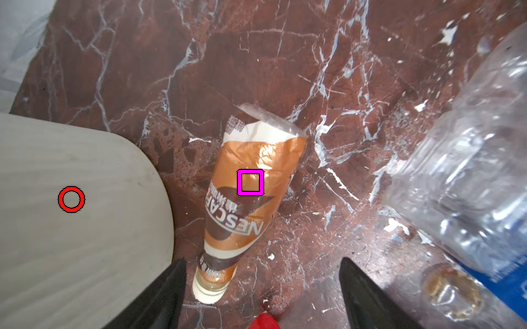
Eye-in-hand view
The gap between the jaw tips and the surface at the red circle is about 13.5 cm.
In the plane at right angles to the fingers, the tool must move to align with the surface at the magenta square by 0.6 cm left and 2.5 cm up.
